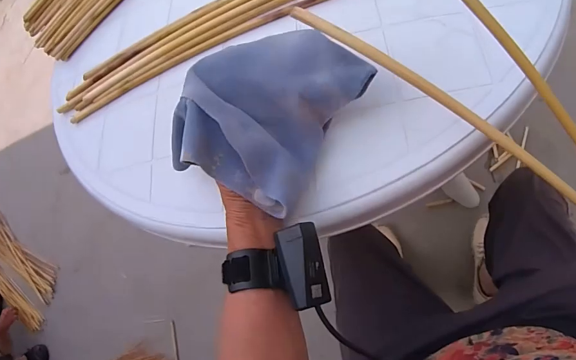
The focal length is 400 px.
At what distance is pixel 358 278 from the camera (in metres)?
0.59

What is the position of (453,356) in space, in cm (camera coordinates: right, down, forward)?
(18.0, 19.9, 38.4)

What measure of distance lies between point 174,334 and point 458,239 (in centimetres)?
93.8

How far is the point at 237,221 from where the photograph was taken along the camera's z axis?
1.190 ft

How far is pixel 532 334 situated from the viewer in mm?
356

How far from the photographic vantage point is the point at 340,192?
38.0 centimetres

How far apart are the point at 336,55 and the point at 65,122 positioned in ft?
1.57

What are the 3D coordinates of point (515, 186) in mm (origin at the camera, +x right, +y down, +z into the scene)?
(375, 11, 581)

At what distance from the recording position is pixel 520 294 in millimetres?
443

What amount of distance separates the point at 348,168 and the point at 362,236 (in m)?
0.26

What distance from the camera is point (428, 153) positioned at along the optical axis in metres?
0.36

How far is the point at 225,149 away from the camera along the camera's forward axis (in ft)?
1.14

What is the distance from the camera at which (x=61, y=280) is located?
5.102 feet

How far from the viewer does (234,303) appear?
33.1 cm

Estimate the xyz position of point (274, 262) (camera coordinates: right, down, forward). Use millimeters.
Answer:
(-13, 72, 342)
